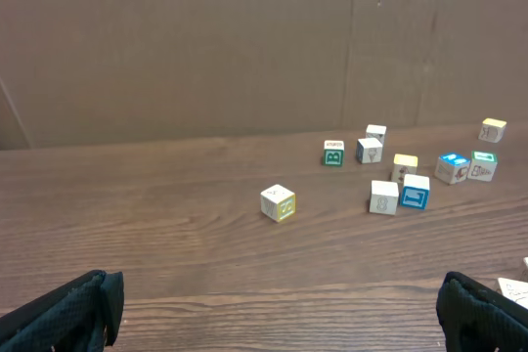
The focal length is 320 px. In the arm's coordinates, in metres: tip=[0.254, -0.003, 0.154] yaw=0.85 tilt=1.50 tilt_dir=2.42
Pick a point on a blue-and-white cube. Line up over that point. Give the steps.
Blue-and-white cube: at (416, 191)
Spot straight below the gripper: below the image
Error right in the image ≈ 0.174 m
Error up in the image ≈ 0.257 m
Image right, in the arm's axes = (cos(yaw), sin(yaw)) = (cos(0.85), sin(0.85)) = (0.660, 0.751)
Image up, in the arm's axes = (-sin(yaw), cos(yaw)) = (-0.751, 0.660)
Move = error right × image right + error up × image up = 0.174 × (0.660, 0.751) + 0.257 × (-0.751, 0.660) = (-0.078, 0.300) m
Goal = tip + move = (0.254, -0.003) + (-0.078, 0.300) = (0.176, 0.297) m
Distance to move = √((-0.078)² + 0.300²) = 0.310 m
Lined up before the move (within 0.02 m)? 0.310 ≥ 0.02, so no
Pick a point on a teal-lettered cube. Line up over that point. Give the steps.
Teal-lettered cube: at (332, 146)
Spot straight below the gripper: below the image
Error right in the image ≈ 0.094 m
Error up in the image ≈ 0.381 m
Image right, in the arm's axes = (cos(yaw), sin(yaw)) = (cos(0.85), sin(0.85)) = (0.660, 0.751)
Image up, in the arm's axes = (-sin(yaw), cos(yaw)) = (-0.751, 0.660)
Move = error right × image right + error up × image up = 0.094 × (0.660, 0.751) + 0.381 × (-0.751, 0.660) = (-0.224, 0.322) m
Goal = tip + move = (0.254, -0.003) + (-0.224, 0.322) = (0.030, 0.319) m
Distance to move = √((-0.224)² + 0.322²) = 0.392 m
Lined up before the move (within 0.02 m)? 0.392 ≥ 0.02, so no
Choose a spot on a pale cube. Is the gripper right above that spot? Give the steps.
Pale cube: at (385, 190)
Spot straight below the gripper: below the image
Error right in the image ≈ 0.136 m
Error up in the image ≈ 0.257 m
Image right, in the arm's axes = (cos(yaw), sin(yaw)) = (cos(0.85), sin(0.85)) = (0.660, 0.751)
Image up, in the arm's axes = (-sin(yaw), cos(yaw)) = (-0.751, 0.660)
Move = error right × image right + error up × image up = 0.136 × (0.660, 0.751) + 0.257 × (-0.751, 0.660) = (-0.103, 0.272) m
Goal = tip + move = (0.254, -0.003) + (-0.103, 0.272) = (0.151, 0.269) m
Distance to move = √((-0.103)² + 0.272²) = 0.291 m
Lined up (within 0.02 m)? 0.291 ≥ 0.02, so no
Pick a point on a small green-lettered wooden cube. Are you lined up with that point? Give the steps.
Small green-lettered wooden cube: at (483, 159)
Spot straight below the gripper: below the image
Error right in the image ≈ 0.288 m
Error up in the image ≈ 0.319 m
Image right, in the arm's axes = (cos(yaw), sin(yaw)) = (cos(0.85), sin(0.85)) = (0.660, 0.751)
Image up, in the arm's axes = (-sin(yaw), cos(yaw)) = (-0.751, 0.660)
Move = error right × image right + error up × image up = 0.288 × (0.660, 0.751) + 0.319 × (-0.751, 0.660) = (-0.049, 0.427) m
Goal = tip + move = (0.254, -0.003) + (-0.049, 0.427) = (0.205, 0.424) m
Distance to move = √((-0.049)² + 0.427²) = 0.430 m
Lined up (within 0.02 m)? 0.430 ≥ 0.02, so no
